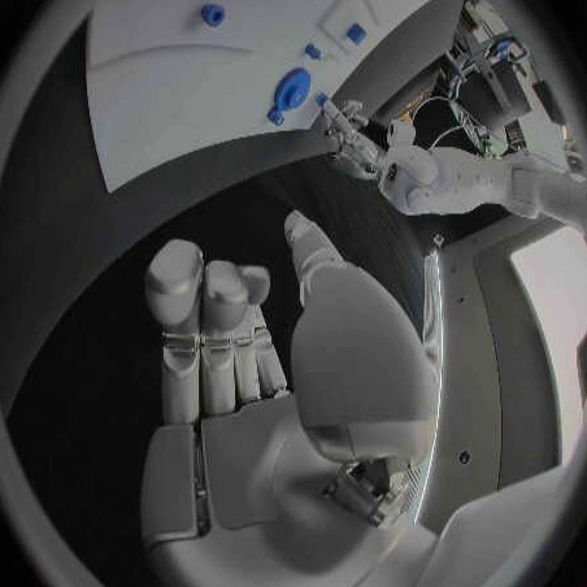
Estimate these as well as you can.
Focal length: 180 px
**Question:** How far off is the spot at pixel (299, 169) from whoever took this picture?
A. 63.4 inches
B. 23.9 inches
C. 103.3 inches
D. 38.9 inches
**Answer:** D.

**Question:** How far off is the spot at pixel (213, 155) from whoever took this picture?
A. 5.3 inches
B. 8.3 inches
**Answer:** B.

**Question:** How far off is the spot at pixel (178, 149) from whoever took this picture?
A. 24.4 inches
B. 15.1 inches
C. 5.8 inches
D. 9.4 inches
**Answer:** C.

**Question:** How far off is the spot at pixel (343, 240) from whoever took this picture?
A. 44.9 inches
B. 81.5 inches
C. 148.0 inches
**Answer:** A.

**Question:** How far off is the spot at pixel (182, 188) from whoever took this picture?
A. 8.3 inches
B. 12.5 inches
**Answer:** A.

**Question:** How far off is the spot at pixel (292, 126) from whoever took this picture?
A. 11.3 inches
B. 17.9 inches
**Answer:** A.

